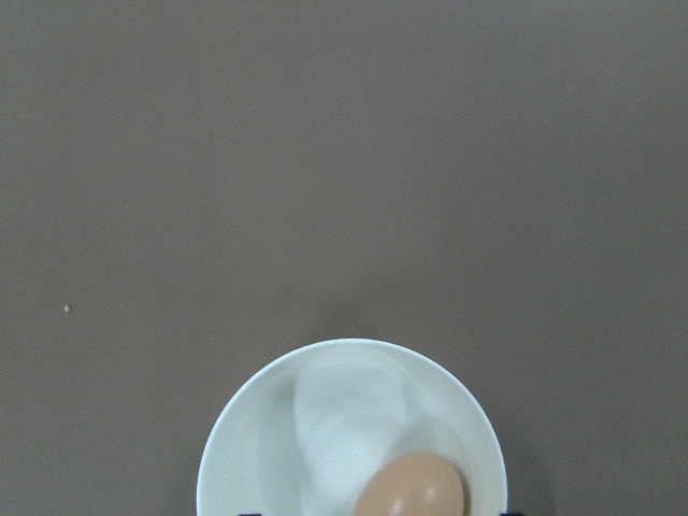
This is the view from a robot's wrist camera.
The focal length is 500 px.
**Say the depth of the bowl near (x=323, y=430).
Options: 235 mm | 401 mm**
235 mm

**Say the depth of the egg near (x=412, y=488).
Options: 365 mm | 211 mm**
211 mm

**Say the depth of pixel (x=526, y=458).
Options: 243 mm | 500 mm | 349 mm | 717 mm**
243 mm

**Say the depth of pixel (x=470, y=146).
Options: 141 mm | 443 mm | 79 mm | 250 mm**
250 mm

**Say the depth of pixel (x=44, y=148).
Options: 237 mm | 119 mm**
237 mm

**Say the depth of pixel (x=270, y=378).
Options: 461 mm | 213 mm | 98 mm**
213 mm

